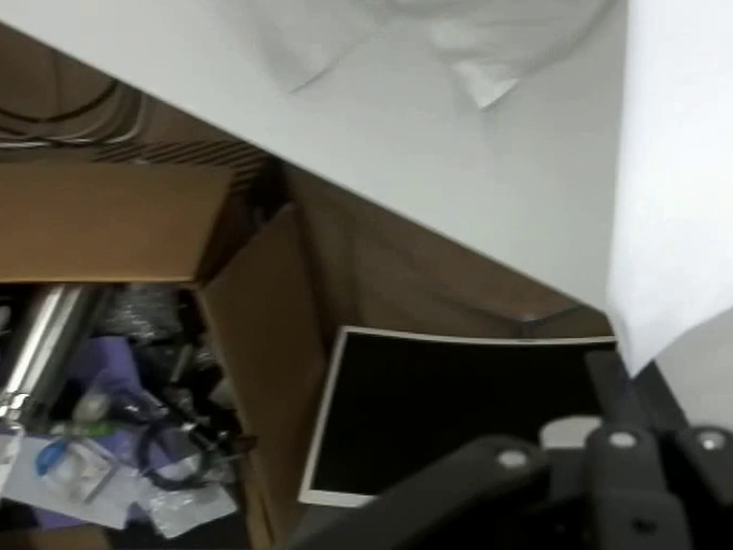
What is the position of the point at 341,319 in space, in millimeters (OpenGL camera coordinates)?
(-47, -91, -1636)

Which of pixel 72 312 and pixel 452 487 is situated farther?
pixel 72 312

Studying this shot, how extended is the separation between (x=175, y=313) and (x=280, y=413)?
0.25m

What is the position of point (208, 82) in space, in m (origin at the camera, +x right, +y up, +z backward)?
(-0.120, 0.149, -0.648)

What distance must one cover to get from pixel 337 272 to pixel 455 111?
0.99 meters

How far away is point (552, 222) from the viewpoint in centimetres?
67.0

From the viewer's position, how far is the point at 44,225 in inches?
46.62

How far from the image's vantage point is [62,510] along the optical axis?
1.22m

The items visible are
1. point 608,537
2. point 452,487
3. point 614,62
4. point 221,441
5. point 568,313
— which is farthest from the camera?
point 568,313

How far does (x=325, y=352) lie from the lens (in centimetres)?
150.5

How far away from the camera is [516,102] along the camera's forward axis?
61.7 centimetres

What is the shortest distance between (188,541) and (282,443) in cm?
23.1

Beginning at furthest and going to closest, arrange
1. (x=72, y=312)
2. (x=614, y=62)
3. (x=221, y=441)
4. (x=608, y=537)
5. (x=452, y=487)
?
(x=221, y=441) → (x=72, y=312) → (x=614, y=62) → (x=452, y=487) → (x=608, y=537)

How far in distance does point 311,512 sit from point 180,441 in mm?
258

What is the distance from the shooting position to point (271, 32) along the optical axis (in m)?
0.61

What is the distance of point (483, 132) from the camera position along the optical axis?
63.5 cm

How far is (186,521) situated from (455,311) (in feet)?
2.15

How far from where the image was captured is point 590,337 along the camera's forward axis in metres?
1.54

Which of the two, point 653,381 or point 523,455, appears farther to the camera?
point 653,381

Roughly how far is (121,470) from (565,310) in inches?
34.01

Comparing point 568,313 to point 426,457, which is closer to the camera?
point 426,457

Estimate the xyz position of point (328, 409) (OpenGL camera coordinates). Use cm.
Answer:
(-6.3, -23.6, -139.1)

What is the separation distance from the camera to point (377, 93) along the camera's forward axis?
630 mm
